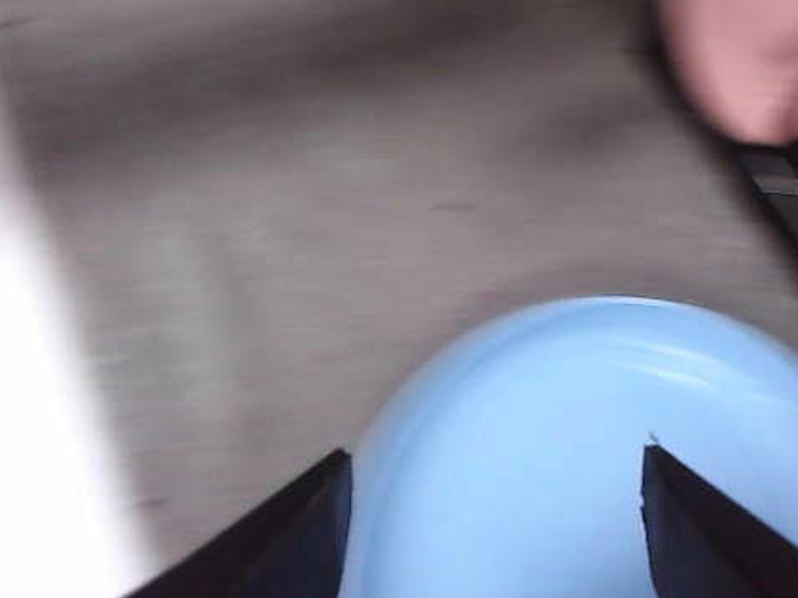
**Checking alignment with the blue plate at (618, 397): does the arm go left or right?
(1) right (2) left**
(1)

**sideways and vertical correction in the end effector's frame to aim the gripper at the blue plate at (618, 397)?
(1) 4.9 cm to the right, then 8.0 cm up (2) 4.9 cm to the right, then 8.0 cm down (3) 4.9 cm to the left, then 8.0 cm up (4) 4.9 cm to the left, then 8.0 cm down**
(2)

